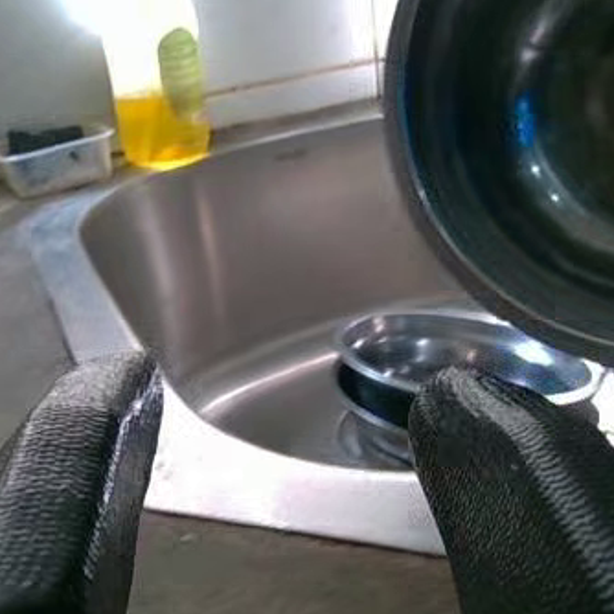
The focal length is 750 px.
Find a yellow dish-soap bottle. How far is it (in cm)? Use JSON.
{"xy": [151, 39], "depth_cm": 54.9}
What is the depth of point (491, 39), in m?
0.228
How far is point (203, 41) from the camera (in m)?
0.629
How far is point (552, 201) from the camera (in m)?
0.232
